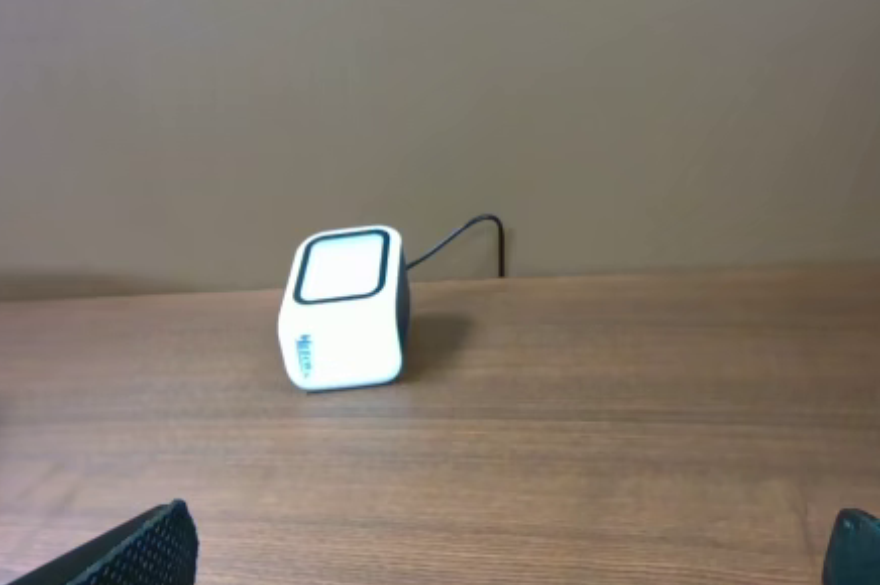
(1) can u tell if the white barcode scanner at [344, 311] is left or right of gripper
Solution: left
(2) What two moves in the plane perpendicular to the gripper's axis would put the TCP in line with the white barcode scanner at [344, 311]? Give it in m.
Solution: left 0.125 m, then down 0.137 m
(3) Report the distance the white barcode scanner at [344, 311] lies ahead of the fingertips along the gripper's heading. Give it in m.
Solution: 0.362 m
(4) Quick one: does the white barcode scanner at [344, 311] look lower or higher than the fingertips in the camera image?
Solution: higher
